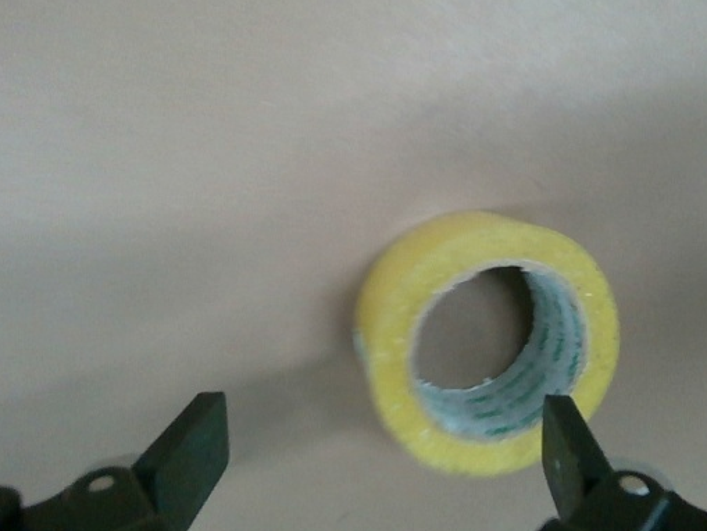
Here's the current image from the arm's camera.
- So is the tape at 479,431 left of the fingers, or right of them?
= right
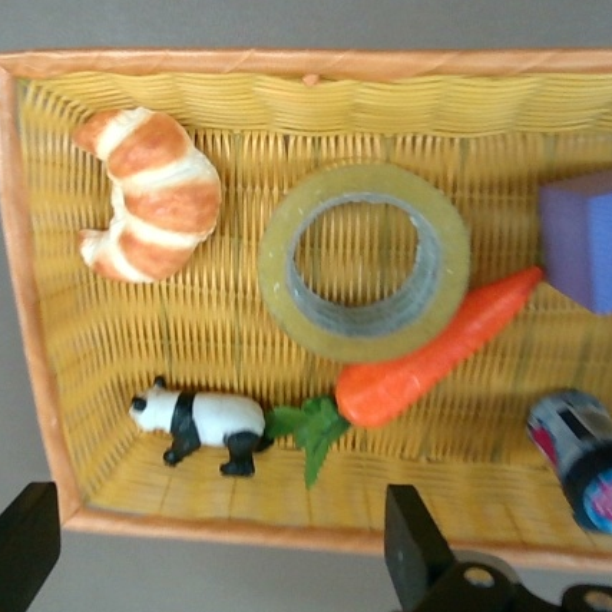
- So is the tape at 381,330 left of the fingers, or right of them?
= right
